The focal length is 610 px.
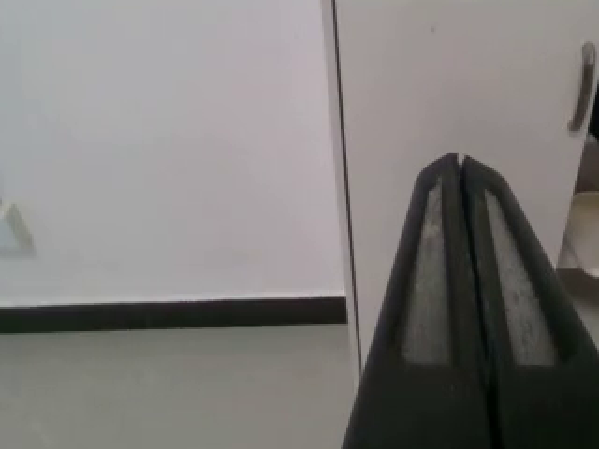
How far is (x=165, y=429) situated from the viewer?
1.167m

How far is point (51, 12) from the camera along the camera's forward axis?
2.951ft

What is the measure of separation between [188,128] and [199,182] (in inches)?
4.16

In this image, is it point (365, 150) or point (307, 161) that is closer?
point (365, 150)

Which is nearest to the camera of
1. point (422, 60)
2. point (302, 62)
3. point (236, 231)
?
point (422, 60)

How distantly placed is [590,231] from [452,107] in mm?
411

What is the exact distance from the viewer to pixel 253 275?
47.52 inches

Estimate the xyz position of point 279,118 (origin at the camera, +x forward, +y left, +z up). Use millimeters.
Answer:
(971, 28, 164)

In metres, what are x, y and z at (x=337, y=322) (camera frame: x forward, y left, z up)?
(1.255, -0.080, -0.197)

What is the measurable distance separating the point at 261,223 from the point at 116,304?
1.160 feet

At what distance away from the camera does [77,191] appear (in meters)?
1.102

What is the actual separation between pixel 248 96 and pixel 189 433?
0.610 meters

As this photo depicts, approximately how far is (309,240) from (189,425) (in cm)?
39.3

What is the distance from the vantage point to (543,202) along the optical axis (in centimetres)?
67.4

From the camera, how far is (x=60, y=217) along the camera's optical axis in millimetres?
1144

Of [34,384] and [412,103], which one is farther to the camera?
[34,384]

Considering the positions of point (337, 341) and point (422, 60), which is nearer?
point (422, 60)

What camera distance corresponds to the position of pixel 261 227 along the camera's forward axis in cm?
112.5

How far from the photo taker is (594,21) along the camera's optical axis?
0.526 metres

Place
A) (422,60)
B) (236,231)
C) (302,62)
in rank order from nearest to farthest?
(422,60)
(302,62)
(236,231)

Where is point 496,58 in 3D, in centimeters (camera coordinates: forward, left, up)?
(55.8, -18.6, 15.7)

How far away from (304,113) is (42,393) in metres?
0.737

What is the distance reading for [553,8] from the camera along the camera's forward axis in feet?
1.712
